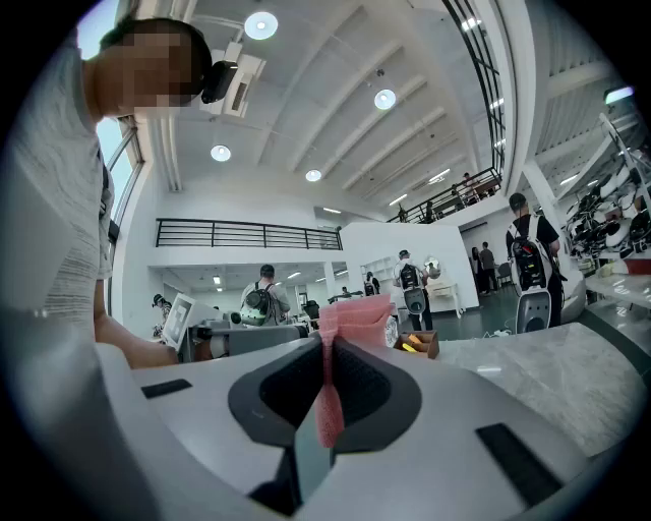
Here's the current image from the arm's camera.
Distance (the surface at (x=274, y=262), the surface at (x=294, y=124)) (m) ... 4.17
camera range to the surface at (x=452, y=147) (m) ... 4.11
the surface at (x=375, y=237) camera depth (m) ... 4.93
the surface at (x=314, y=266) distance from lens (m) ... 5.40
